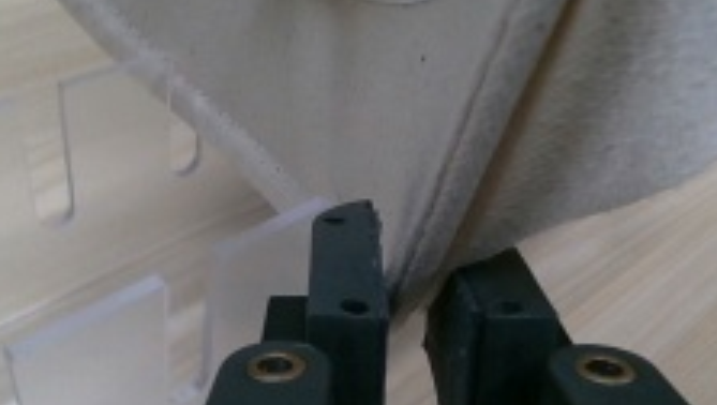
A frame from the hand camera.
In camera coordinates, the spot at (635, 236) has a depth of 25 centimeters.
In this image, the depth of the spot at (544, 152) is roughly 9 centimeters.
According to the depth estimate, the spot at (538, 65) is 8 centimeters from the camera.
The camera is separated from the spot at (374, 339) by 8 centimeters.
